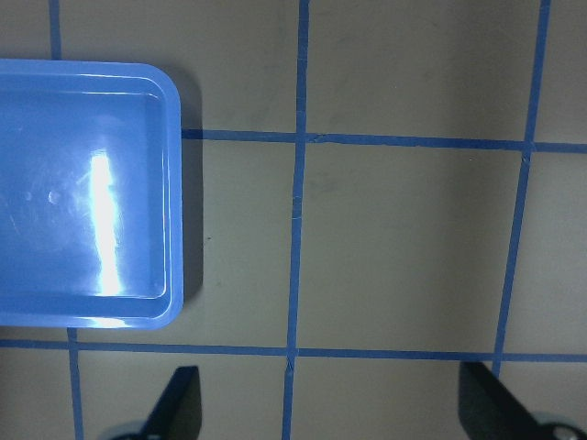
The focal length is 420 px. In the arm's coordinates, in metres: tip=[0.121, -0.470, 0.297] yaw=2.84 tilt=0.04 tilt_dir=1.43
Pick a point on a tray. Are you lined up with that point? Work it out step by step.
Tray: at (90, 130)
Going straight down, the gripper lands at: (306, 237)
Error right in the image ≈ -0.218 m
Error up in the image ≈ 0.116 m
Image right, in the arm's axes = (cos(yaw), sin(yaw)) = (cos(2.84), sin(2.84)) = (-0.955, 0.297)
Image up, in the arm's axes = (-sin(yaw), cos(yaw)) = (-0.297, -0.955)
Move = error right × image right + error up × image up = -0.218 × (-0.955, 0.297) + 0.116 × (-0.297, -0.955) = (0.174, -0.176) m
Target = tip + move = (0.121, -0.470) + (0.174, -0.176) = (0.295, -0.646) m
Distance to move = √(0.174² + (-0.176)²) = 0.247 m
Lined up (within 0.02 m)? 0.247 ≥ 0.02, so no
